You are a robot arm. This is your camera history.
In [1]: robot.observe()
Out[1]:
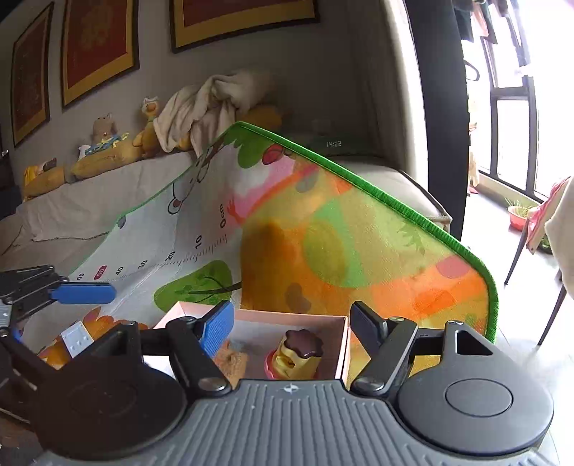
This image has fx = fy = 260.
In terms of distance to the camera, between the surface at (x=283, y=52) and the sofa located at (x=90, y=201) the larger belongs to the sofa located at (x=90, y=201).
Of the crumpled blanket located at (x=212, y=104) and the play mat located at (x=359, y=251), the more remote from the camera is the crumpled blanket.
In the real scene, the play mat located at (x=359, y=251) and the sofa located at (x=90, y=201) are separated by 136.0 cm, point to point.
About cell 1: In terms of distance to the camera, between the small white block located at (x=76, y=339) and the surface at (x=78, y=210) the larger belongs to the surface at (x=78, y=210).
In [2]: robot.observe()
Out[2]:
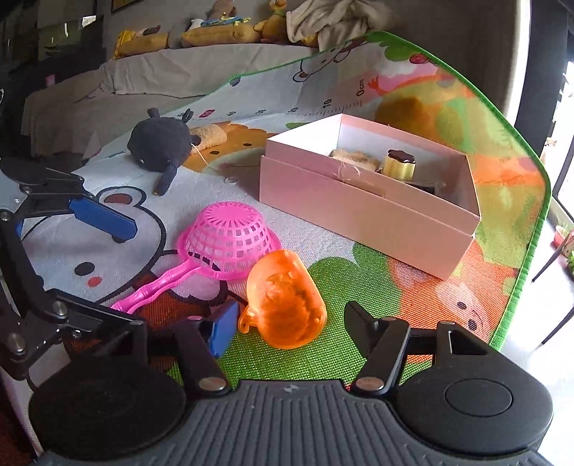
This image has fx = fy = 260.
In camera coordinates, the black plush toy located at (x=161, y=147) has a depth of 27.9 cm.
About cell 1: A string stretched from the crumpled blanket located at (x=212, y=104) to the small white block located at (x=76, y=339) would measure 82.5 cm.
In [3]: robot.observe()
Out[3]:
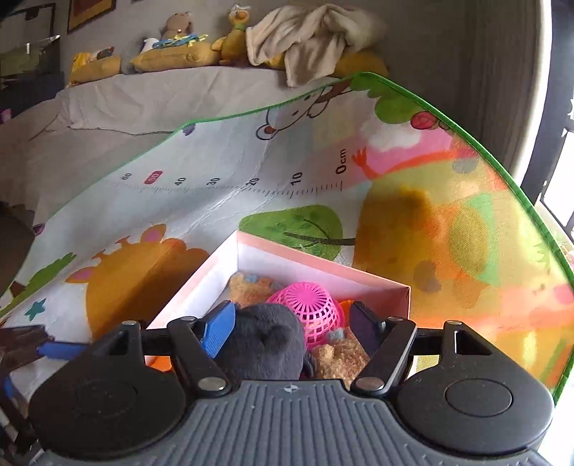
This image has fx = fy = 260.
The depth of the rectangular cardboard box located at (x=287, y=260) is 27.8 cm.
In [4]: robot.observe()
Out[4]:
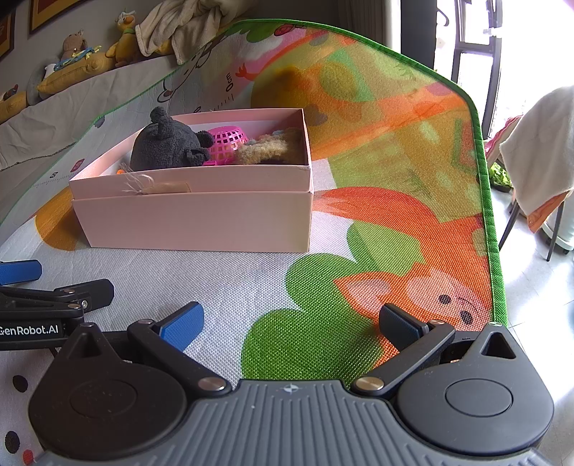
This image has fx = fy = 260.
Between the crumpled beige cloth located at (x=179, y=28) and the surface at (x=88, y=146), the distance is 53.8 cm.
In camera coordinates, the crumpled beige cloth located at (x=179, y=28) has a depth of 68.1 cm.
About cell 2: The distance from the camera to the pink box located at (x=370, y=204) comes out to 20.8 cm.
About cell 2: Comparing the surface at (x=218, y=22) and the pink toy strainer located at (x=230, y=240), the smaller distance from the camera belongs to the pink toy strainer located at (x=230, y=240).
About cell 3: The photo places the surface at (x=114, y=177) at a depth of 63.4 cm.
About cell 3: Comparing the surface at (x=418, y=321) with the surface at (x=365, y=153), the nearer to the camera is the surface at (x=418, y=321).
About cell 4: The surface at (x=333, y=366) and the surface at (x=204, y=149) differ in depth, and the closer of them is the surface at (x=333, y=366).
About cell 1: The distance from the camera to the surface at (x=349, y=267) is 29.1 cm.
